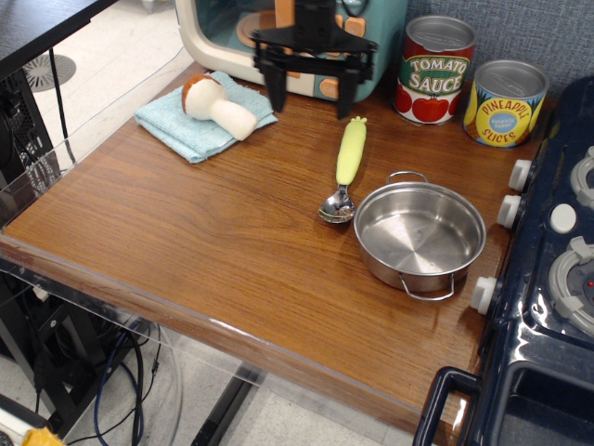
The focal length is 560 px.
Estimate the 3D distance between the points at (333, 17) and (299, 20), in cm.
3.6
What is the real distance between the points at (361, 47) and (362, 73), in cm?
2.3
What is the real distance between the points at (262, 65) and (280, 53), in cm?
2.2
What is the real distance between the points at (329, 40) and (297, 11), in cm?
3.4
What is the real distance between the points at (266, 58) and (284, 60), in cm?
1.5
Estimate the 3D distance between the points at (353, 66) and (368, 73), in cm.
1.5
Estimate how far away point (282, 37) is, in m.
0.458
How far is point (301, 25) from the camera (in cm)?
43.4
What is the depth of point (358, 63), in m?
0.455
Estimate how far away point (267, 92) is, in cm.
48.3
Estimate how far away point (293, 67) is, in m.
0.470
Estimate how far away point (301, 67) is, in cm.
46.8
